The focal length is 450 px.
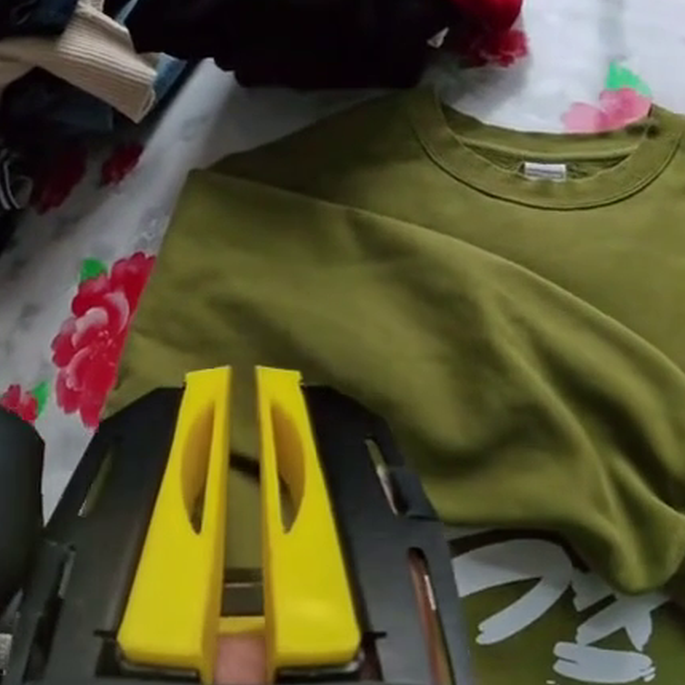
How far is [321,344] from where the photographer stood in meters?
0.353

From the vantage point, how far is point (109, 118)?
1.683 feet

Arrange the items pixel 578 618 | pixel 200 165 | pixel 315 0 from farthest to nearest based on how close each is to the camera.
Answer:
1. pixel 200 165
2. pixel 315 0
3. pixel 578 618

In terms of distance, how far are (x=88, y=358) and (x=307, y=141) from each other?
34.7 centimetres

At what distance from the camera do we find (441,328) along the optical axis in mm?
328

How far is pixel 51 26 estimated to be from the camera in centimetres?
38.2

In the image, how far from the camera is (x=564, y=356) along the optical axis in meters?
0.294

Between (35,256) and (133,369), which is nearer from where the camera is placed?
(133,369)

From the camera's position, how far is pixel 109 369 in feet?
1.463

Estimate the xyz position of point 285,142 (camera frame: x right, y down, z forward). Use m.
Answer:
(-0.051, -0.209, 0.445)

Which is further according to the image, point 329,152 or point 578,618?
point 329,152

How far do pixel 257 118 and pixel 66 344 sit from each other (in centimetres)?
37.0

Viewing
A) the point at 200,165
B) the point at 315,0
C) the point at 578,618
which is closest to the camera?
the point at 578,618

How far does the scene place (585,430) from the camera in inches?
10.87

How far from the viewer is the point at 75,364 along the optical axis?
0.469 metres

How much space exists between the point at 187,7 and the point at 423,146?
0.879 ft

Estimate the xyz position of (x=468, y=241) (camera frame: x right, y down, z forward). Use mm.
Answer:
(101, -78, 349)

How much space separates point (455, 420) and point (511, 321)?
81mm

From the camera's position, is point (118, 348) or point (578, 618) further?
point (118, 348)

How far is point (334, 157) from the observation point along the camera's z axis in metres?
0.424

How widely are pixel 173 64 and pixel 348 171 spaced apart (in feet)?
1.198

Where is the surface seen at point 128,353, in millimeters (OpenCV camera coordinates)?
(-217, 9, 419)

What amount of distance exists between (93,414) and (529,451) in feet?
1.389
